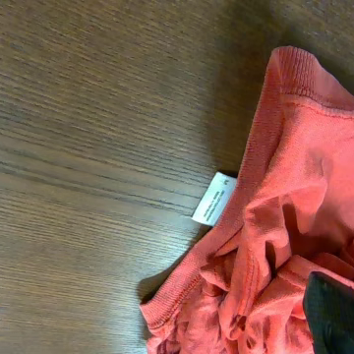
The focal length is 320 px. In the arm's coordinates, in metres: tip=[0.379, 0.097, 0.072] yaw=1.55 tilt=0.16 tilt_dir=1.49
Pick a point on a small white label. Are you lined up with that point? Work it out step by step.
Small white label: at (212, 198)
Where the gripper would land: (126, 170)
Error right in the picture: about 0.049 m
Error up in the picture: about -0.021 m
Picture right, in the arm's axes = (cos(yaw), sin(yaw)) = (cos(1.55), sin(1.55)) = (0.021, 1.000)
Picture up, in the arm's axes = (-sin(yaw), cos(yaw)) = (-1.000, 0.021)
Move = error right * picture right + error up * picture up = 0.049 * (0.021, 1.000) + (-0.021) * (-1.000, 0.021) = (0.022, 0.049) m
Target = tip + move = (0.379, 0.097) + (0.022, 0.049) = (0.401, 0.146) m
Length of the move = sqrt(0.022^2 + 0.049^2) = 0.054 m
Lined up (within 0.02 m)? 0.054 >= 0.02, so no
